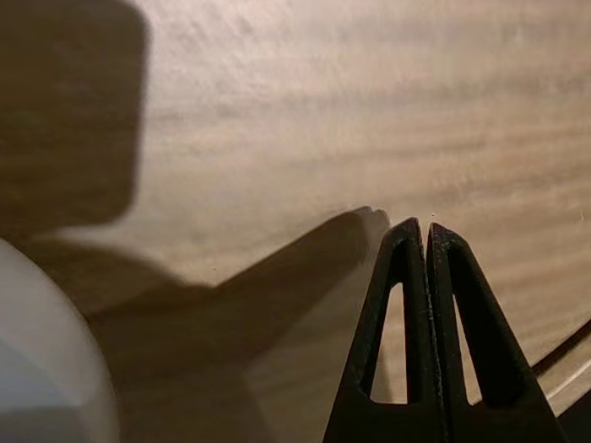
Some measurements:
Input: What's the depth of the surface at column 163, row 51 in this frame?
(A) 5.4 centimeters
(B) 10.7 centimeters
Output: B
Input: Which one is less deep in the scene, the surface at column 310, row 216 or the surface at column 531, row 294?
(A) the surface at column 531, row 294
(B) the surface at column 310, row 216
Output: B
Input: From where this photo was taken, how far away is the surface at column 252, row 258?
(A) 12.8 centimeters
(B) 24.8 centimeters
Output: A
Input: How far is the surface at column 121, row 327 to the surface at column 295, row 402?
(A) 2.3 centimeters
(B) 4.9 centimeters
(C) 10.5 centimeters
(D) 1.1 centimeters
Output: B
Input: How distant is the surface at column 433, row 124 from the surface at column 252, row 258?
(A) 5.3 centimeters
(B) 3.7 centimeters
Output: A
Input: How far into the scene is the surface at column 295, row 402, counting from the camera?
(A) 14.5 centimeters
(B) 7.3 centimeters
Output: A
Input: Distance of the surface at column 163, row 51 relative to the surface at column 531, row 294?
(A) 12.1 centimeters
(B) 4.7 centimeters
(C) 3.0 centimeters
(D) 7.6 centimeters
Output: A
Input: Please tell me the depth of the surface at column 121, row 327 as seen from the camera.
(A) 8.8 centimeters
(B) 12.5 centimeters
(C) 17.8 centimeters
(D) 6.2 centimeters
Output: B
